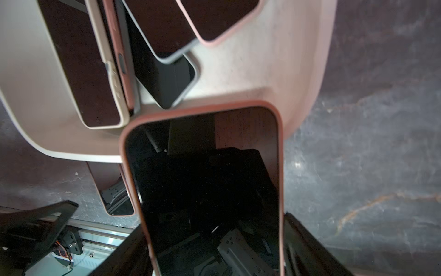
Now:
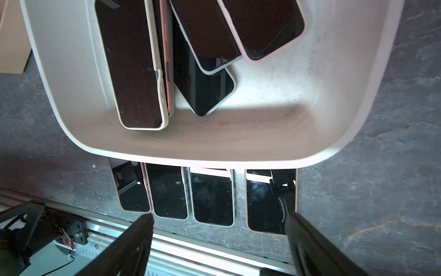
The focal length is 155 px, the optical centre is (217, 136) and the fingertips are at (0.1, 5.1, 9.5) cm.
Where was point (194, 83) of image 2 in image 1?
[156, 75]
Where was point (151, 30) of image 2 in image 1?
[93, 18]
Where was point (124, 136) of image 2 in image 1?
[91, 137]
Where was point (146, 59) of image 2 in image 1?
[95, 51]
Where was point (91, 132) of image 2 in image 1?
[56, 136]
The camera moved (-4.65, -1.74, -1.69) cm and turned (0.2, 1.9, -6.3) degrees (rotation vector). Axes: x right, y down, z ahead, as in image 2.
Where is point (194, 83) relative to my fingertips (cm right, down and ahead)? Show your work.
In image 1: (156, 75)
Lens distortion: small
Corrected for the turn = (156, 75) rotated by (-0.2, -1.9, 6.3) degrees = (157, 68)
Parallax in x = 157 − 194 = -37 px
Pixels from centre = 157 − 217 = -60 px
Depth = (focal length × move right − pixels from centre × move ahead) / parallax = (155 × (-4.65) − (-60) × (-1.69)) / (-37) = (-720.75 − 101.4) / (-37) = -822.15 / (-37) = 22.2 cm
Right of the camera ≈ -3.4 cm
Down from the camera ≈ -7.1 cm
From the fingertips = (right, down, depth) − fingertips = (-3.4, -7.1, 22.2) − (0.1, 5.1, 9.5) = (-3.5, -12.2, 12.7) cm
Between the fingers? no
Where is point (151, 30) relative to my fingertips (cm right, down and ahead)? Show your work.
In image 1: (93, 18)
Lens distortion: small
Corrected for the turn = (93, 18) rotated by (-0.2, -1.9, 6.3) degrees = (99, 2)
Parallax in x = 99 − 151 = -52 px
Pixels from centre = 99 − 217 = -118 px
Depth = (focal length × move right − pixels from centre × move ahead) / parallax = (155 × (-4.65) − (-118) × (-1.69)) / (-52) = (-720.75 − 199.42) / (-52) = -920.17 / (-52) = 17.7 cm
Right of the camera ≈ -7.7 cm
Down from the camera ≈ -11.3 cm
From the fingertips = (right, down, depth) − fingertips = (-7.7, -11.3, 17.7) − (0.1, 5.1, 9.5) = (-7.8, -16.4, 8.2) cm
Between the fingers? no
